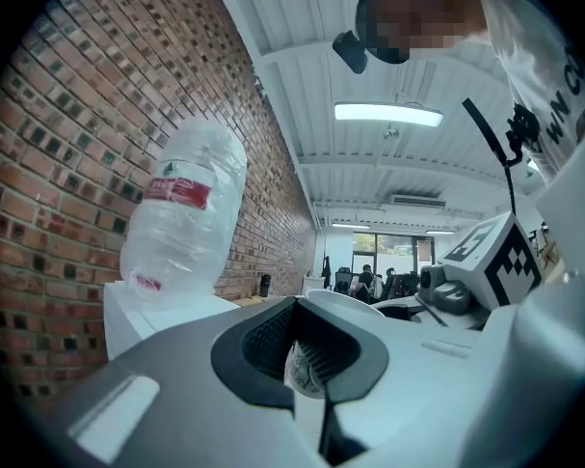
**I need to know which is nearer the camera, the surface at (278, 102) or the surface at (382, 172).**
surface at (278, 102)

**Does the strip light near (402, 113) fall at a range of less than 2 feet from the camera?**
No.

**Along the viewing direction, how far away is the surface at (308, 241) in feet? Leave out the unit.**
12.1

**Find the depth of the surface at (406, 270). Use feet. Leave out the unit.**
13.3

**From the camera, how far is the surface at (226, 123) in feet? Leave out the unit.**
2.3

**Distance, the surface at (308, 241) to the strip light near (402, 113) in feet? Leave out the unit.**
10.3

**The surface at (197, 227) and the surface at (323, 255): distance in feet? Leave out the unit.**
14.8

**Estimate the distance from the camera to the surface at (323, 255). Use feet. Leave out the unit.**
14.9

